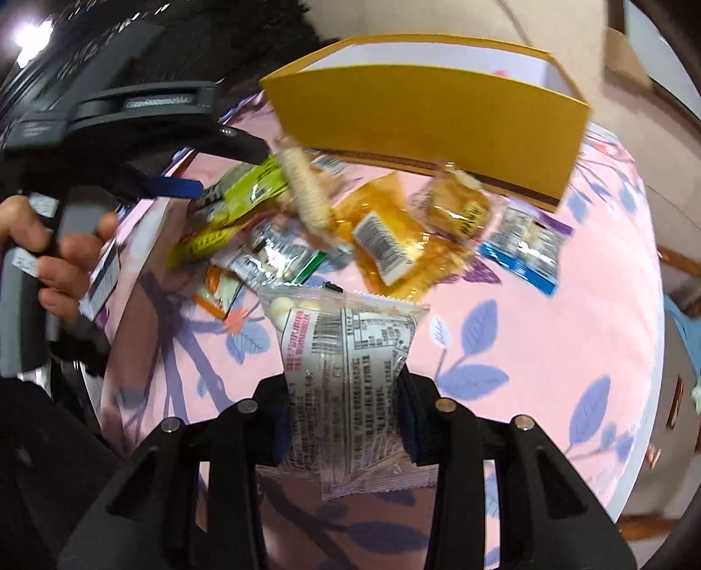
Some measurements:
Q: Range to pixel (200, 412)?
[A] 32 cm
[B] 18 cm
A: [B] 18 cm
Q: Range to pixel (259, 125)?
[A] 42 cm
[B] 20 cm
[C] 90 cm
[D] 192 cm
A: [A] 42 cm
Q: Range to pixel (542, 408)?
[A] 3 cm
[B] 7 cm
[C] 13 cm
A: [C] 13 cm
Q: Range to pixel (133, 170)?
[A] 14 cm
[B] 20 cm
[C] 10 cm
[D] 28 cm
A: [A] 14 cm
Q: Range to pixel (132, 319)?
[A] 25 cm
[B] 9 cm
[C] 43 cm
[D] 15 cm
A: [A] 25 cm
